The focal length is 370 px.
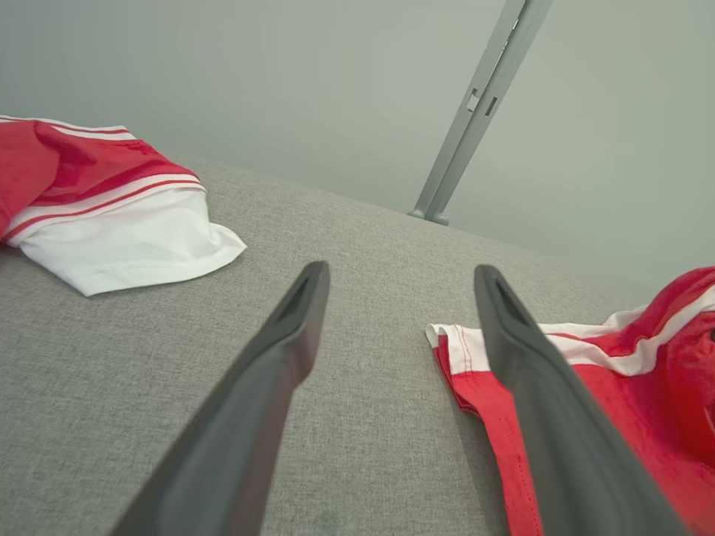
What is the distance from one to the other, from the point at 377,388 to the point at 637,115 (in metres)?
0.702

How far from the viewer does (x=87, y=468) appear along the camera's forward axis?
14.5 cm

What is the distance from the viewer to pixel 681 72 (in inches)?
21.10

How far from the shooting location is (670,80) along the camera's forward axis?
54.5 cm

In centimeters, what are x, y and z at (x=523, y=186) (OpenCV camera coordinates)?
(32.6, -16.0, 68.0)

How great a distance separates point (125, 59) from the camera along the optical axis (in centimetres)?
47.6

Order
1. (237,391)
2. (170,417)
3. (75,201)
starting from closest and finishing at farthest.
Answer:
(237,391)
(170,417)
(75,201)

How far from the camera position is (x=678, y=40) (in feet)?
1.668

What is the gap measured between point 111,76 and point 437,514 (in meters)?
0.608

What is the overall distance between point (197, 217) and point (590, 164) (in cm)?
69.9

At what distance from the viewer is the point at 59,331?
18.0cm

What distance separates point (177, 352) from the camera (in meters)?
0.190

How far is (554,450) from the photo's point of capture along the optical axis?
62mm

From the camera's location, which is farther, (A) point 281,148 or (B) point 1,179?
(A) point 281,148

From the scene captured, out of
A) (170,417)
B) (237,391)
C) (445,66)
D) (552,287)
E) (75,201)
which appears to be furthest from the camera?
(445,66)

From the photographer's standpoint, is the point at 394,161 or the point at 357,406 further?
the point at 394,161

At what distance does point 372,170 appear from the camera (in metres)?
0.648

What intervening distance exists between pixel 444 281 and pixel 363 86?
379 mm

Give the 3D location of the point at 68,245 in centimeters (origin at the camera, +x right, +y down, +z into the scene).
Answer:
(-15.4, -1.2, 20.2)

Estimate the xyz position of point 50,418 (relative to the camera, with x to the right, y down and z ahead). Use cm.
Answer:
(-12.4, 6.1, 15.3)

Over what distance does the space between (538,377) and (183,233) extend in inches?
8.81

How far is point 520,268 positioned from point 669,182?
0.548 metres

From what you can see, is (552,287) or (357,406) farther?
(552,287)
